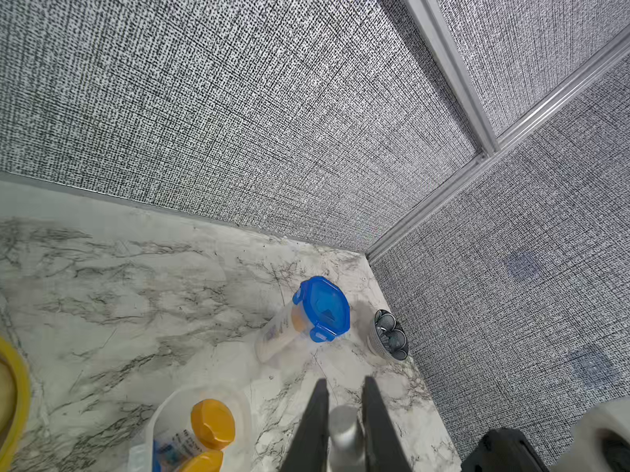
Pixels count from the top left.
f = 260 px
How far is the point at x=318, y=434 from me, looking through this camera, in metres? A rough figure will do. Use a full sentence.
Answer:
In this image, the depth of the point at x=318, y=434 is roughly 0.07 metres.
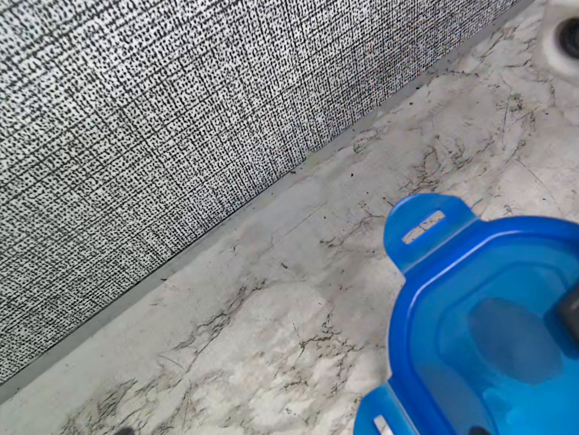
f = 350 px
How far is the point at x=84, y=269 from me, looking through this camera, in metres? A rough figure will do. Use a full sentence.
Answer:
In this image, the depth of the point at x=84, y=269 is roughly 0.32 metres.
